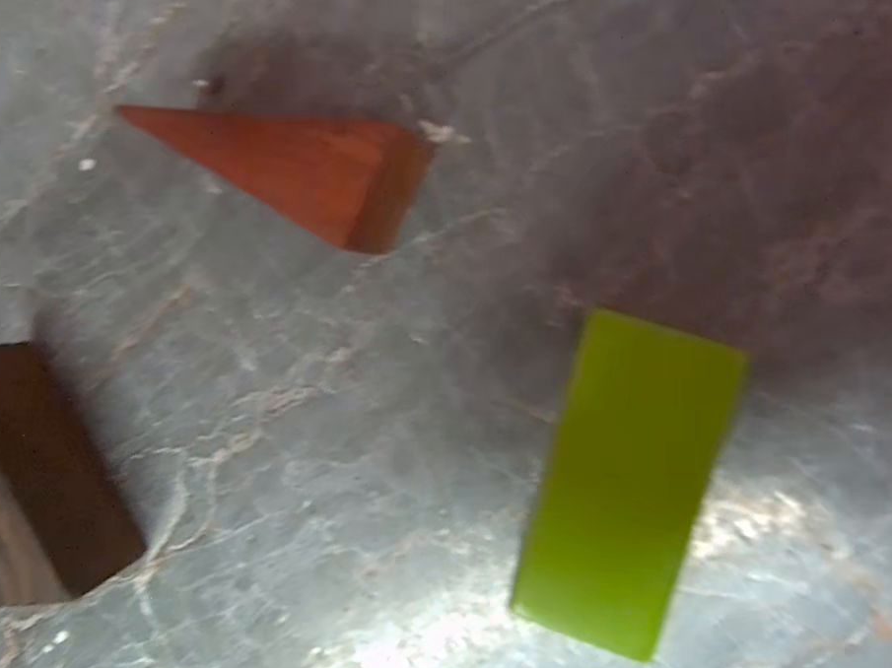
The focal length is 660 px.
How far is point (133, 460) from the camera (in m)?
0.18
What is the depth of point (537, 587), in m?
0.13
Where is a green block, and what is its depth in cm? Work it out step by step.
Position in the image: (655, 384)
Edges: (580, 640), (671, 330)
Size in the image = √((671 - 580)² + (640 - 330)²) = 323 px
Actual size ≈ 6.0 cm
Distance from the camera = focal length × actual size / size in the image = 660 × 6.0 / 323 = 12.3 cm
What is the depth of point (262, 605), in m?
0.18
